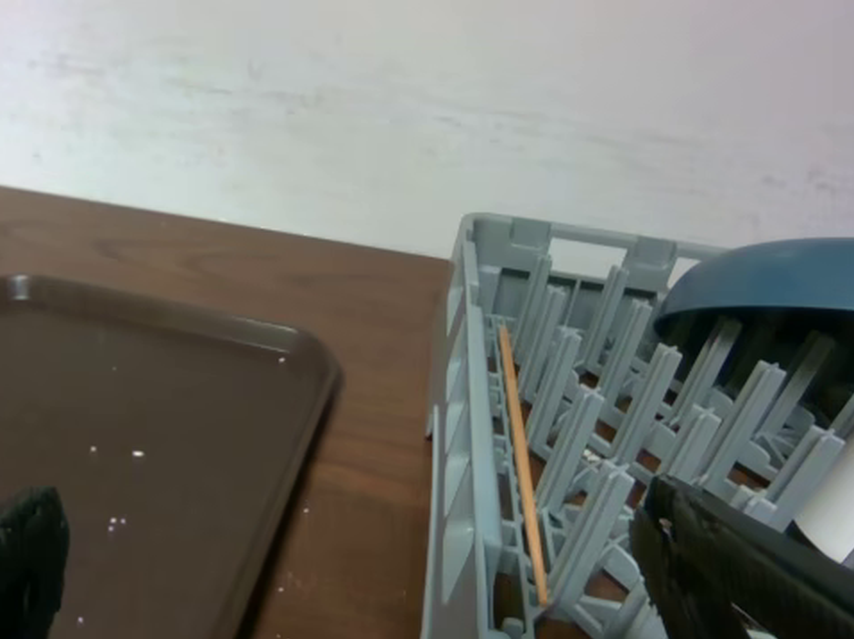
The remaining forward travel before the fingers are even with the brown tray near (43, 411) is 22 cm.
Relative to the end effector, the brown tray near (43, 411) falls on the left.
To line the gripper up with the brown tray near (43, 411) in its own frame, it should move 18 cm to the left and 13 cm down.
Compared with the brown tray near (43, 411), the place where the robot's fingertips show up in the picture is lower.
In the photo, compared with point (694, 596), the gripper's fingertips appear higher.
